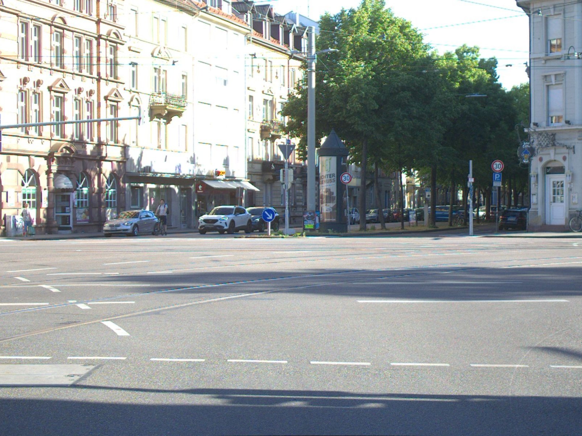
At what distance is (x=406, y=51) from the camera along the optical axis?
224 ft

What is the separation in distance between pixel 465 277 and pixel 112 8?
55531mm

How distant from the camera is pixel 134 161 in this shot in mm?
76657

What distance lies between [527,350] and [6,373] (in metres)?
5.09

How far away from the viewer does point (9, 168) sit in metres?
62.7

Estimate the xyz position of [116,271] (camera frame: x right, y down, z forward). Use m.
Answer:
(-3.28, 1.00, 23.61)

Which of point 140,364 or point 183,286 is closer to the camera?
point 140,364

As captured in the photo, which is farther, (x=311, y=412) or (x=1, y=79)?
(x=1, y=79)

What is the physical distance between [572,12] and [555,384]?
166ft

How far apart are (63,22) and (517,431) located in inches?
2469

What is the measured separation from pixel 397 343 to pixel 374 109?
2190 inches

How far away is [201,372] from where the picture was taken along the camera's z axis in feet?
33.5

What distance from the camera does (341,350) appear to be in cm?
1195

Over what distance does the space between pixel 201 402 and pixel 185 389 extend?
0.51 metres

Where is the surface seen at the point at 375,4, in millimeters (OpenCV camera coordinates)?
(4758, -11891, 69699)

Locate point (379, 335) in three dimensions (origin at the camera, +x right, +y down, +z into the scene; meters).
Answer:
(0.93, 1.23, 13.16)

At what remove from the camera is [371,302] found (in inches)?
661

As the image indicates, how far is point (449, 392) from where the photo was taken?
9500 mm

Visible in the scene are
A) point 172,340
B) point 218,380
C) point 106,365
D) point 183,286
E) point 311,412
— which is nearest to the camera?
point 311,412

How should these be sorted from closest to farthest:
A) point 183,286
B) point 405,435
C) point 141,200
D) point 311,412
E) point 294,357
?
point 405,435
point 311,412
point 294,357
point 183,286
point 141,200

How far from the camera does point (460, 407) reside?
8.87 meters

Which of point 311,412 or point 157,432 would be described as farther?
point 311,412

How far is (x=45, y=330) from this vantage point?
13177 mm
